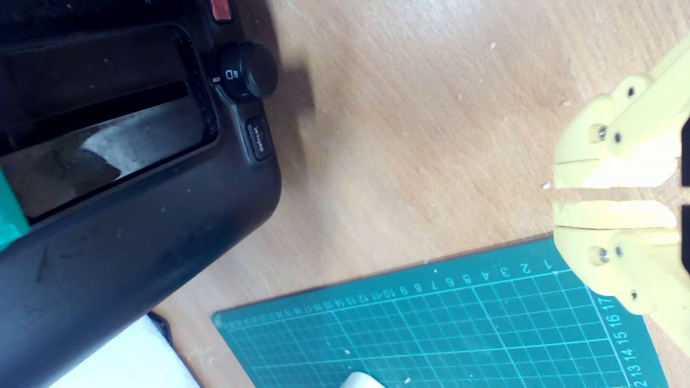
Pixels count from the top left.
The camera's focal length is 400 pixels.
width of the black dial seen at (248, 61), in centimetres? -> 3.8cm, roughly.
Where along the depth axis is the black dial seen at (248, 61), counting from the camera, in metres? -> 0.246m from the camera.
